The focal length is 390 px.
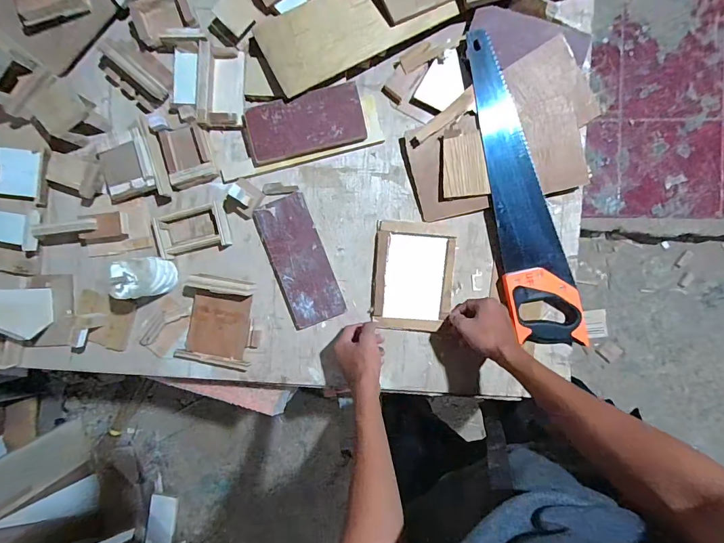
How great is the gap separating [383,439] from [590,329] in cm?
111.0

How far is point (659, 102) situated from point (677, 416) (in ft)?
3.380

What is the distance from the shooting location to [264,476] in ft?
4.786

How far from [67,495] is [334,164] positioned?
5.496ft

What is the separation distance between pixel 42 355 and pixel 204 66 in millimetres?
607

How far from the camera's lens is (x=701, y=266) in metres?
1.280

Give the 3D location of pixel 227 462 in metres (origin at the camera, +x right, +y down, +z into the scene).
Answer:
(-0.511, 0.729, 1.468)

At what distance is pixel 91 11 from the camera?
665 mm

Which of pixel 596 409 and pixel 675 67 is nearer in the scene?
pixel 596 409

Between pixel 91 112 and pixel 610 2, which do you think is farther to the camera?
pixel 610 2

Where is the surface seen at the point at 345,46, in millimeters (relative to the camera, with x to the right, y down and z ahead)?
(-27, -366, 626)

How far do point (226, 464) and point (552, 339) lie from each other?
4.363ft

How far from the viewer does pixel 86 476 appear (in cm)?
148.8

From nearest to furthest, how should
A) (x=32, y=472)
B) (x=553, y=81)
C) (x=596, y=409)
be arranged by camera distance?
(x=596, y=409)
(x=553, y=81)
(x=32, y=472)

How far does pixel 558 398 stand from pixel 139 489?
1.672m

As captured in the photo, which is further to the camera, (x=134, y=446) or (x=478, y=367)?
(x=134, y=446)

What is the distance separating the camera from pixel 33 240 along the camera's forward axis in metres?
0.674

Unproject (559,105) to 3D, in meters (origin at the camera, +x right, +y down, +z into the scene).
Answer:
(0.315, -0.265, 0.617)

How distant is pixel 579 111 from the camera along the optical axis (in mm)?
621

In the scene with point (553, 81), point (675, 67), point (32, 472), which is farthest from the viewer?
point (32, 472)

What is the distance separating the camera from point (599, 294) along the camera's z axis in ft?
4.389

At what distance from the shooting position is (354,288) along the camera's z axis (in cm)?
68.0

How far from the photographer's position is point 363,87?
669 millimetres
